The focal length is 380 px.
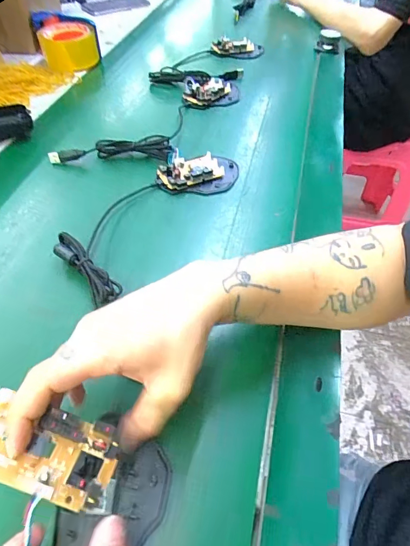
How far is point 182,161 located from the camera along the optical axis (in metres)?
0.499

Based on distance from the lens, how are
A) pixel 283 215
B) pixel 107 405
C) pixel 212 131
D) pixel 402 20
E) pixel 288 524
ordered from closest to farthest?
pixel 288 524 < pixel 107 405 < pixel 283 215 < pixel 212 131 < pixel 402 20

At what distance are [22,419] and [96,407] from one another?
3.31 inches

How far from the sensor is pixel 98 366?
22.4 centimetres

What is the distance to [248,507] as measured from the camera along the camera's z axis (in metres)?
0.313

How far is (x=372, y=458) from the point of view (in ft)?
3.334

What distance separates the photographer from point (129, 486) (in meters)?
0.267

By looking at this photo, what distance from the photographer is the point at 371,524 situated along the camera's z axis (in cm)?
35.6

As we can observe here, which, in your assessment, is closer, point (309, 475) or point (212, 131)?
point (309, 475)

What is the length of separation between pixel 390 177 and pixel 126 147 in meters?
1.419

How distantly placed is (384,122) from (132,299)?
1.143m

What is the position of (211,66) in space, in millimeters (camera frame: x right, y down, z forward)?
(13, -440, 818)

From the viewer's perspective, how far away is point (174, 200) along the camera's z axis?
0.471m

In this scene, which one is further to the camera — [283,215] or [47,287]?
[283,215]

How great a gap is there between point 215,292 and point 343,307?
11.6 cm

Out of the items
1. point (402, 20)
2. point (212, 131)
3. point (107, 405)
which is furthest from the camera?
point (402, 20)

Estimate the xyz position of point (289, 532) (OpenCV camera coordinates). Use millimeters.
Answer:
(56, 171, 253)

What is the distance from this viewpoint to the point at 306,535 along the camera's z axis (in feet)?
0.827

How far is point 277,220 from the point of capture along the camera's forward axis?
0.458 metres

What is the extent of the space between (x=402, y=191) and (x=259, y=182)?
1003 millimetres

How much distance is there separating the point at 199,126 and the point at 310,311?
15.41 inches

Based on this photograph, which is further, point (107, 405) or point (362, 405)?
point (362, 405)

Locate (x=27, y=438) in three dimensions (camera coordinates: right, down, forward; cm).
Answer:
(-9.8, 9.2, 21.2)
